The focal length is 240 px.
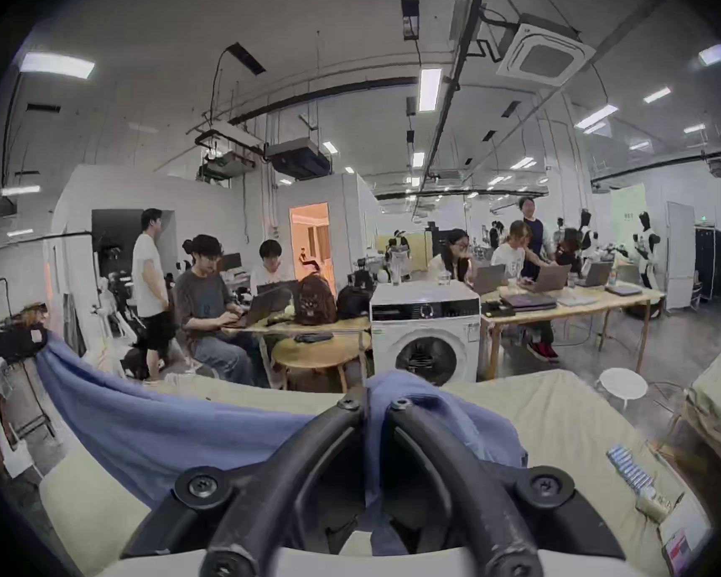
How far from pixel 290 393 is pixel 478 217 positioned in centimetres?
786.5

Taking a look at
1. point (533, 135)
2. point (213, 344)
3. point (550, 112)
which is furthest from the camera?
point (533, 135)

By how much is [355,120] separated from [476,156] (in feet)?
15.12

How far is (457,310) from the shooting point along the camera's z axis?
1.16 meters

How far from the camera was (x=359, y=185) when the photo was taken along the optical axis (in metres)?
6.03

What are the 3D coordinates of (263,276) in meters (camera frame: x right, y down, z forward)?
(-0.919, -0.107, 2.131)

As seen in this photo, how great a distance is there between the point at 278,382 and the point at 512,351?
220.9 cm

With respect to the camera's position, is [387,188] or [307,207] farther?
[387,188]

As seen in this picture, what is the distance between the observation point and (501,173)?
254.46 inches

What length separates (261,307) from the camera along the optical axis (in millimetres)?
1438

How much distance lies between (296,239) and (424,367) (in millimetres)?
5620

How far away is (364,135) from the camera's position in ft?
22.04

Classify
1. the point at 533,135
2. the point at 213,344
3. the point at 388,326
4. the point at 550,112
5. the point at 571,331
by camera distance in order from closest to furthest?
the point at 388,326 < the point at 213,344 < the point at 571,331 < the point at 550,112 < the point at 533,135

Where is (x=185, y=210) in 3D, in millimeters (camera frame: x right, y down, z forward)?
(-3718, -1619, 4006)

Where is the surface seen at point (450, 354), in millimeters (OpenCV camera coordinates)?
(507, 375, 1251)

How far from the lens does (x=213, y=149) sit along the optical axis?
405.0cm

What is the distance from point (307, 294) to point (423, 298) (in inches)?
24.87

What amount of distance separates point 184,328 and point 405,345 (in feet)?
4.77

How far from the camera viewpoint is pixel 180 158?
14.477 feet

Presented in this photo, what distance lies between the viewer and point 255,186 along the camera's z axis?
544.8cm

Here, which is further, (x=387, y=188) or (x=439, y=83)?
(x=387, y=188)

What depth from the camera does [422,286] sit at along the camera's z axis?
1.53 meters

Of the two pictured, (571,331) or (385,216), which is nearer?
(571,331)
